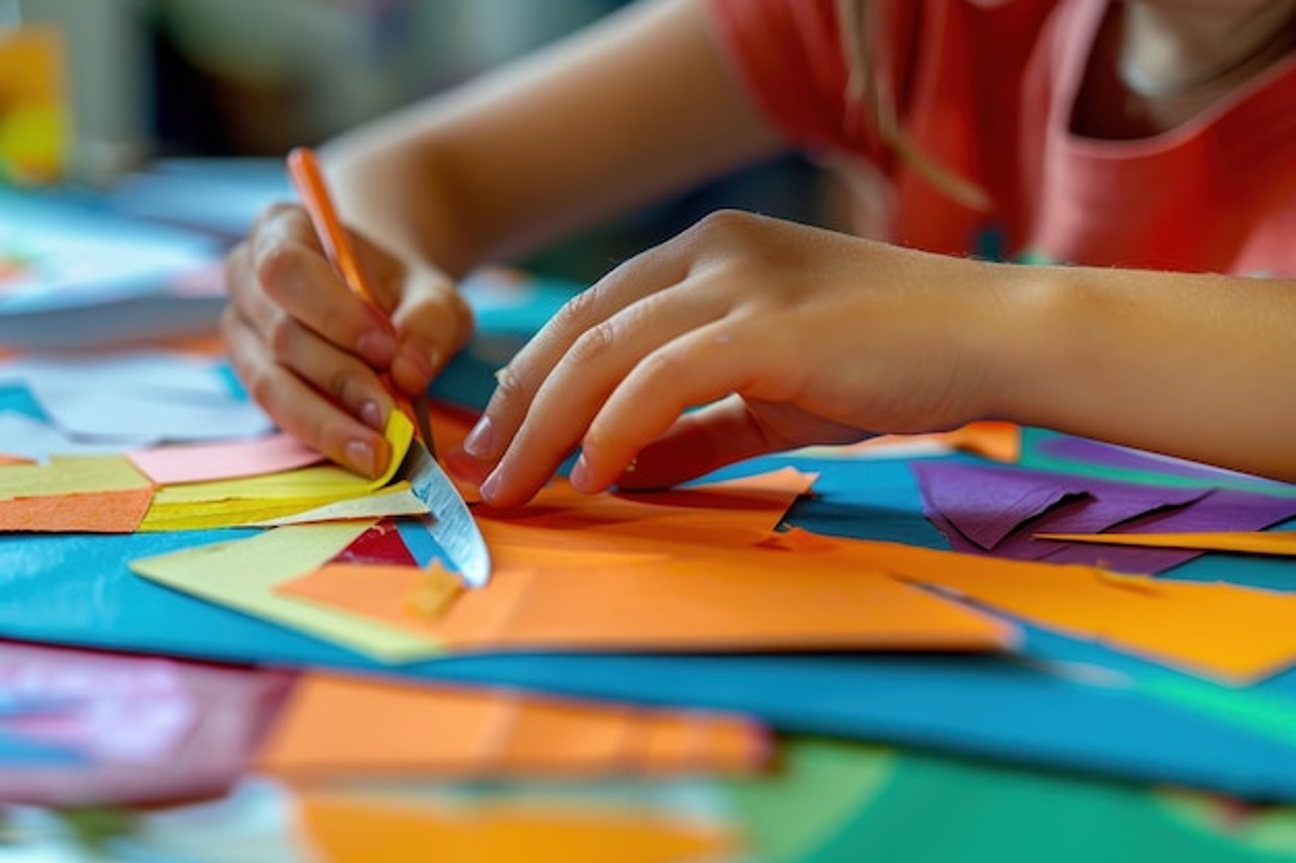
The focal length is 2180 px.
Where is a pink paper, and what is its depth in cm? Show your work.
Position in the image: (224, 460)
Edges: (135, 464), (319, 454)
Apparent size = √((319 - 135)² + (464 - 454)²) = 184 px
Physical size ≈ 5.2 cm
Distance from the camera = focal length · physical size / apparent size = 2180 · 5.2 / 184 = 61.6 cm
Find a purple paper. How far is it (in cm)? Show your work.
Position in the image: (1135, 460)
Edges: (1038, 443), (1280, 483)
Apparent size = √((1280 - 1038)² + (483 - 443)²) = 245 px
Physical size ≈ 7.0 cm
Distance from the camera = focal length · physical size / apparent size = 2180 · 7.0 / 245 = 62.3 cm
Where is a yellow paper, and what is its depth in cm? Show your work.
Position in the image: (272, 568)
Edges: (131, 561), (435, 644)
Apparent size = √((435 - 131)² + (644 - 561)²) = 315 px
Physical size ≈ 7.3 cm
Distance from the camera = focal length · physical size / apparent size = 2180 · 7.3 / 315 = 50.5 cm
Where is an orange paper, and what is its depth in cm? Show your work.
Position in the image: (669, 605)
Edges: (284, 592), (1011, 630)
Apparent size = √((1011 - 284)² + (630 - 592)²) = 728 px
Physical size ≈ 15.9 cm
Distance from the camera = focal length · physical size / apparent size = 2180 · 15.9 / 728 = 47.6 cm
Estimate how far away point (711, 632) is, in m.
0.462
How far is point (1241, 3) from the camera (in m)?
0.720
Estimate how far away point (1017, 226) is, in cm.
84.7
